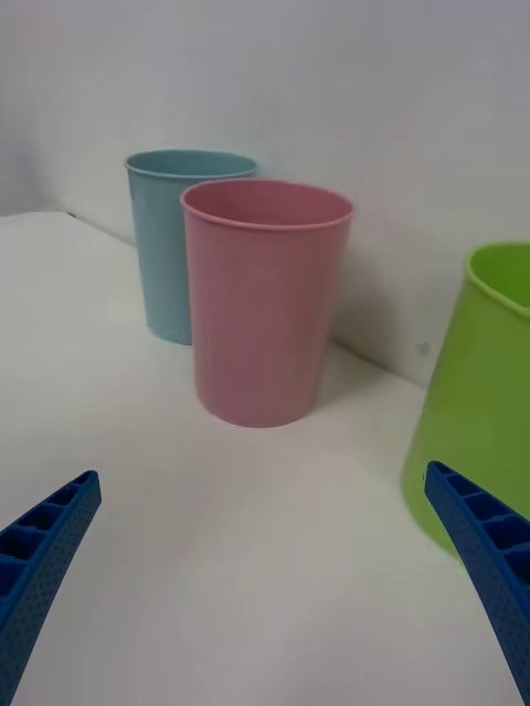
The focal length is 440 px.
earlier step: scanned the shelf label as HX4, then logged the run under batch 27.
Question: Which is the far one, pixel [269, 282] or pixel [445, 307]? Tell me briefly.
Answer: The more distant is pixel [445, 307].

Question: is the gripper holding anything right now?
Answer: no, there's nothing between its fingers.

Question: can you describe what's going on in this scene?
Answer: three open-topped, cup-shaped containers stand on a white surface by a pale wall: a blue-ish one at the back, a pink one in front of it, and a green one partly cut off on the right. two blue gripper fingers poke in from the lower left and right edges, with nothing between them.

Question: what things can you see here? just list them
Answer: three bins, a white surface, a pale wall and blue gripper fingers

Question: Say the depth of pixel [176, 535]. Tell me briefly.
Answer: Somewhere near 35.8 cm.

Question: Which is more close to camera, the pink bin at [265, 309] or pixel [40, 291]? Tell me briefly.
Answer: The pink bin at [265, 309] is closest.

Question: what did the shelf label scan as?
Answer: the shelf label scanned as HX4.

